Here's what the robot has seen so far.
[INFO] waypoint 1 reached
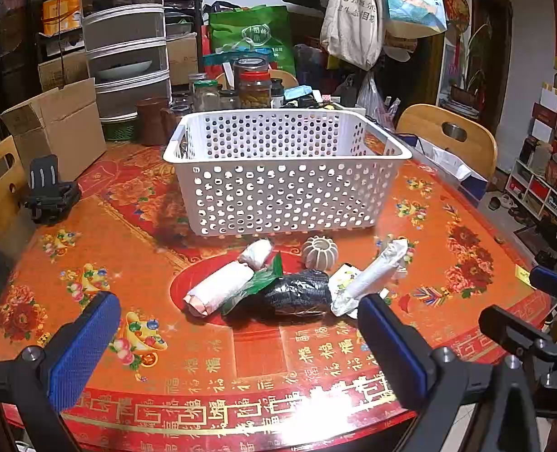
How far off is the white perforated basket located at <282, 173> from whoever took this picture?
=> 30 cm
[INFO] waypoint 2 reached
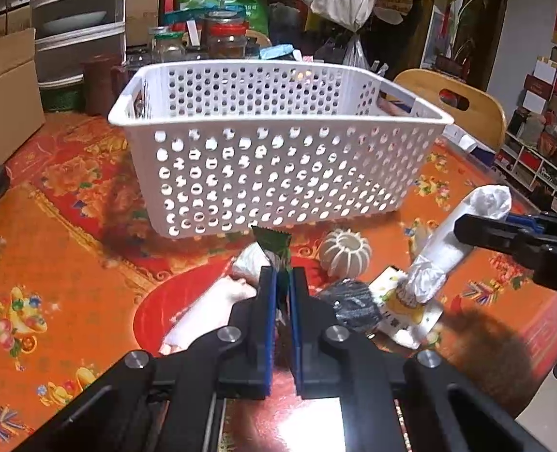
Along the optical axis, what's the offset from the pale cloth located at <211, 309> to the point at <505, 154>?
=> 205 cm
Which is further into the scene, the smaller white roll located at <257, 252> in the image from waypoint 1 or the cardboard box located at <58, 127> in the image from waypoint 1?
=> the cardboard box
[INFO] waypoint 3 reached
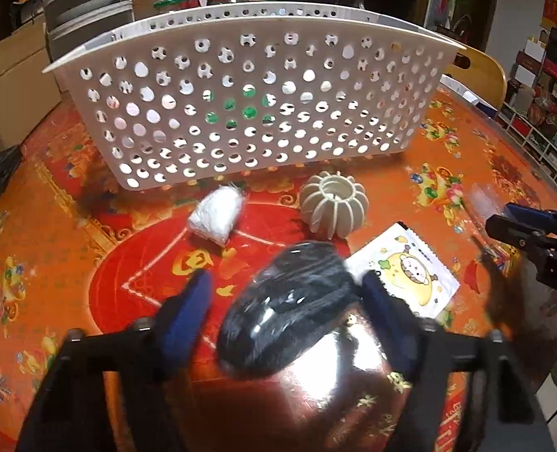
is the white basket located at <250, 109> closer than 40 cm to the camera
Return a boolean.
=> true
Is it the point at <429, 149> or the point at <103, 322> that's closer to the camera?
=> the point at <103, 322>
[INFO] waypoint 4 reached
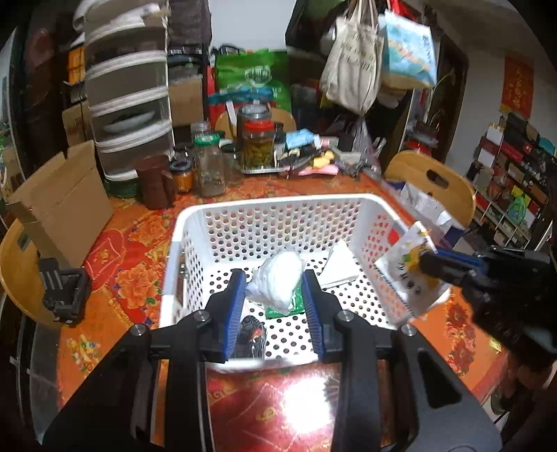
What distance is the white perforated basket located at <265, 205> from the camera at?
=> 30 cm
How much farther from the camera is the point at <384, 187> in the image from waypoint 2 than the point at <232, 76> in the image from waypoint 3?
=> 15 cm
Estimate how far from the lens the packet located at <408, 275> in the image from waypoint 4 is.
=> 14 cm
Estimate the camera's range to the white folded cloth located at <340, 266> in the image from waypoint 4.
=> 32 cm
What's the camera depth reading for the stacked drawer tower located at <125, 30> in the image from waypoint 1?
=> 49 cm
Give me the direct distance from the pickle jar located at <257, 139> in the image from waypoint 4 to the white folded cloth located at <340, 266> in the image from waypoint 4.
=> 41 cm
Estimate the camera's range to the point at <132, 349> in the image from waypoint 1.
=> 23 cm
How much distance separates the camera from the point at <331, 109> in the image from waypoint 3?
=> 15 cm
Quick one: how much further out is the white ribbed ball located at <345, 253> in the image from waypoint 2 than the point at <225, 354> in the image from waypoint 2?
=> 15 cm
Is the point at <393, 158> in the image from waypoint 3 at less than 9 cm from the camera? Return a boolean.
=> false
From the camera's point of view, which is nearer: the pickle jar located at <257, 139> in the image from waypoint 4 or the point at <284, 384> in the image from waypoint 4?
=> the point at <284, 384> in the image from waypoint 4
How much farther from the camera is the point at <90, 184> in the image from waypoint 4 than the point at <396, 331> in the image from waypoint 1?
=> 25 cm
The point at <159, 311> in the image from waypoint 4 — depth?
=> 28 cm
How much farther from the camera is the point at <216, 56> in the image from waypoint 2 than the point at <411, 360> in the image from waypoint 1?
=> 53 cm
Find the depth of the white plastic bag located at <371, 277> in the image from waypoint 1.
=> 26 cm
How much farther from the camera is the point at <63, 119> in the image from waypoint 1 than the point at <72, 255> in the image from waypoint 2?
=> 17 cm
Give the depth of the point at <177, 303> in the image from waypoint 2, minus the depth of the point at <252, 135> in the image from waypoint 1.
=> -25 cm
